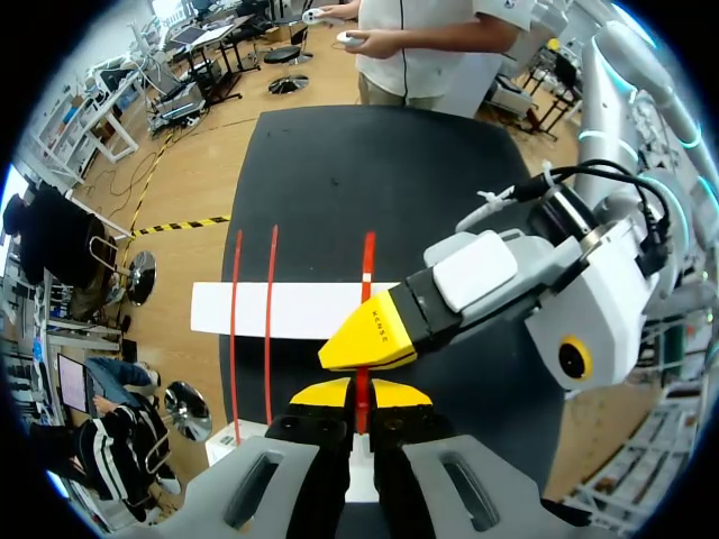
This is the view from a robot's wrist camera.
Q: For this image, determine the depth of the white block located at column 309, row 310. Give it in cm. Digits only.
A: 25.0
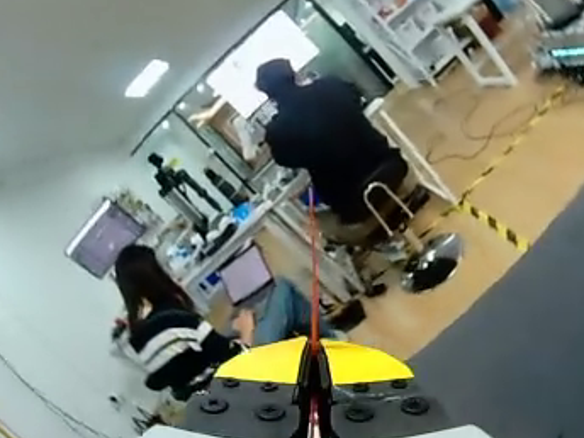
Q: For this image, determine the depth of the spot at pixel column 389, row 38. Give it in cm. Digits only.
A: 393.6
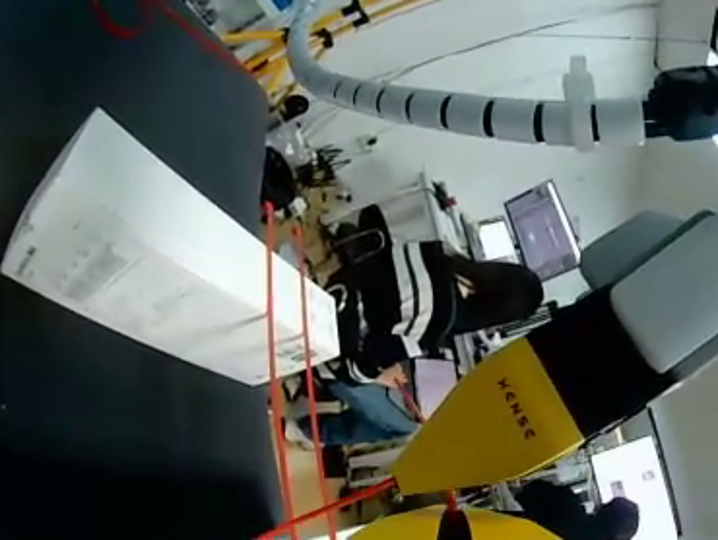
Q: For this image, determine the depth of the red tape located at column 272, row 364. Give it in cm. Digits only.
A: 26.8
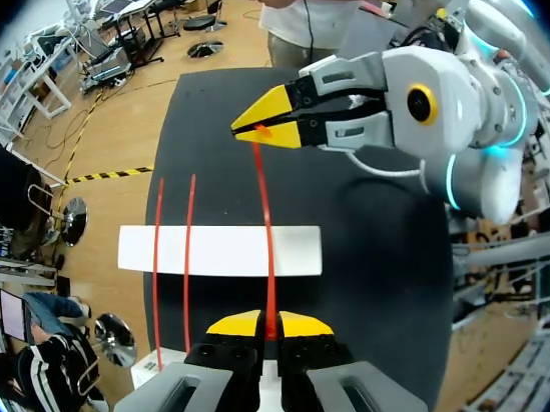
Q: For this image, determine the depth of the spot at pixel column 180, row 143. Give it in cm. Digits only.
A: 41.0
